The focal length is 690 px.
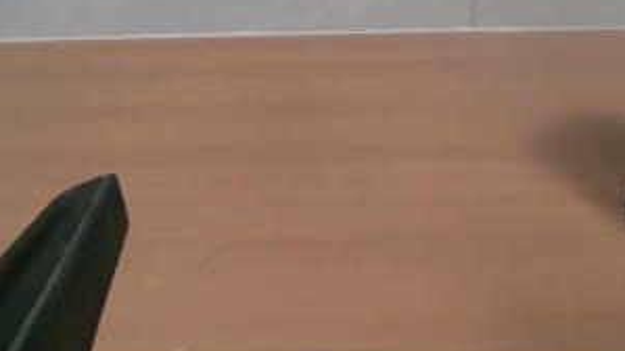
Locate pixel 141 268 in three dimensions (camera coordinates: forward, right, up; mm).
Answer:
(502, -127, -69)

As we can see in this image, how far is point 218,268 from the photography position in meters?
0.500

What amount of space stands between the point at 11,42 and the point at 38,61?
0.307 ft

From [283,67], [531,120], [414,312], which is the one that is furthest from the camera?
[283,67]

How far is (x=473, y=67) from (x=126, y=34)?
1.509ft

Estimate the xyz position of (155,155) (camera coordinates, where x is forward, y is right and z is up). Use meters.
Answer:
(0.650, -0.148, 0.018)

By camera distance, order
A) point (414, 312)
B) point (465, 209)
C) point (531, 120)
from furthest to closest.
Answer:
point (531, 120) → point (465, 209) → point (414, 312)

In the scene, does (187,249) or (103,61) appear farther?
(103,61)

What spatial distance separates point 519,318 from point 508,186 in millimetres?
167

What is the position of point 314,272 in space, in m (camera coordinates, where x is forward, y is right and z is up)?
(0.493, 0.001, -0.071)

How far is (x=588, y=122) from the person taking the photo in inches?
27.12

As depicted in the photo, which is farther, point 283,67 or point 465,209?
point 283,67

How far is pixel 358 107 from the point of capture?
73.0 cm

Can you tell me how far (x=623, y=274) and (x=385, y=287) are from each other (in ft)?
0.566

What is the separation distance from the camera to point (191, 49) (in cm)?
89.0

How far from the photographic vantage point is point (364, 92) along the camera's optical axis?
2.498 feet

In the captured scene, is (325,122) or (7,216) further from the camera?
(325,122)

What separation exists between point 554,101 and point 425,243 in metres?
0.307

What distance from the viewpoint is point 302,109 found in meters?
0.728

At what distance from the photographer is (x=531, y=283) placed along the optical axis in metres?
0.476

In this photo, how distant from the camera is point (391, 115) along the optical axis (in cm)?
70.8

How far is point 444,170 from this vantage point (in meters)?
0.613

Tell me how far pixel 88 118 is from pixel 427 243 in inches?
15.72
